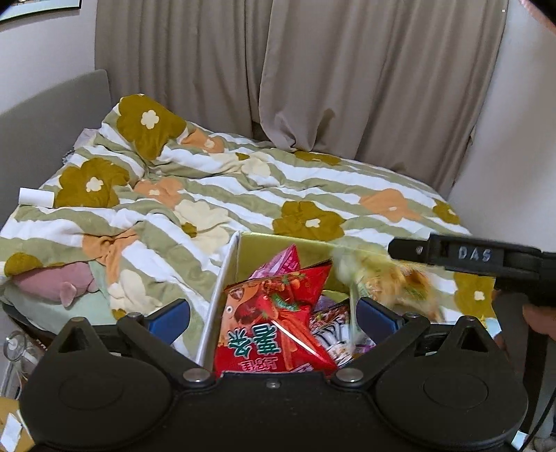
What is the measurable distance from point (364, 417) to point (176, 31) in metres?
1.473

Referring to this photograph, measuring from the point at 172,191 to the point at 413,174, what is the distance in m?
1.341

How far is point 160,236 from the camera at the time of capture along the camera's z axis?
64.7cm

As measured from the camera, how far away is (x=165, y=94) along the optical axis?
1.164m

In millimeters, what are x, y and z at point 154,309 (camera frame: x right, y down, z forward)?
(-276, 159, 544)

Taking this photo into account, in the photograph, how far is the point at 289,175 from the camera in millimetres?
1069

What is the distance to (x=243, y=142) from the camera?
1237 mm

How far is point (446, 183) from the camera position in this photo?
1335 millimetres

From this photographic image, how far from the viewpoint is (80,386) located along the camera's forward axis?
0.044m

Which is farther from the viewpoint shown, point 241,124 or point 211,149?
point 241,124

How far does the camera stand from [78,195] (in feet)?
2.206

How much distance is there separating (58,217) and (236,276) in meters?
0.594

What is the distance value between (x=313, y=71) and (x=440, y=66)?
69.9 centimetres

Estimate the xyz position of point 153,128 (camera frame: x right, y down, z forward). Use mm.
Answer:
(-476, -448, 885)

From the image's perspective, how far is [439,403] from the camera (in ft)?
0.139

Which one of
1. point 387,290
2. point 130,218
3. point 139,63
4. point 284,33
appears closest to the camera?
point 387,290

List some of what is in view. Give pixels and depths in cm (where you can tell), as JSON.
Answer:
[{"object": "dark printed packet", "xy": [331, 327], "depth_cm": 24.2}, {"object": "grey padded headboard", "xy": [52, 114]}, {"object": "pink packet", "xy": [284, 259], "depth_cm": 27.8}, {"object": "red snack bag", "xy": [274, 323]}, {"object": "rumpled quilt", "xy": [215, 184], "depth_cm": 93.7}]

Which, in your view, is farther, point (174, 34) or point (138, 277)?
point (174, 34)
